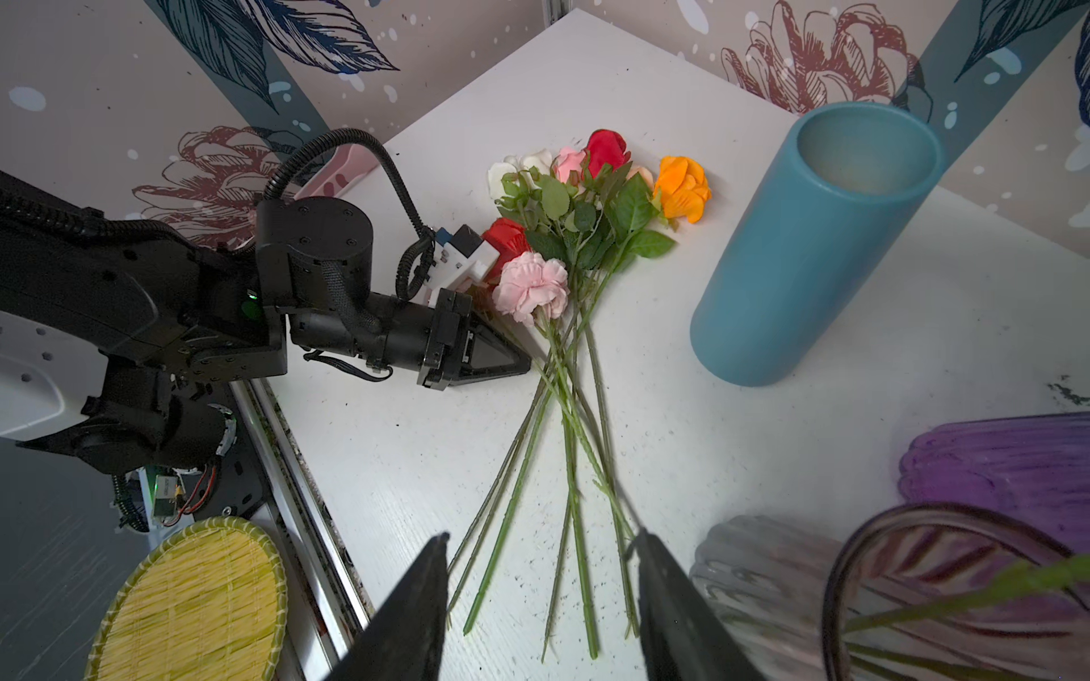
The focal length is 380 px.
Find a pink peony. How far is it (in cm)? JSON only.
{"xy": [531, 287], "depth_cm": 37.4}
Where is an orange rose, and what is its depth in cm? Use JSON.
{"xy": [683, 190], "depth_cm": 41.9}
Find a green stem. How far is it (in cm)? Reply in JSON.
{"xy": [516, 492], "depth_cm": 35.6}
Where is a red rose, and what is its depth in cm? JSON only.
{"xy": [607, 145], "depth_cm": 41.8}
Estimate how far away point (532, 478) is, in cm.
36.1
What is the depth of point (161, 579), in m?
0.353
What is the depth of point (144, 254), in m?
0.219
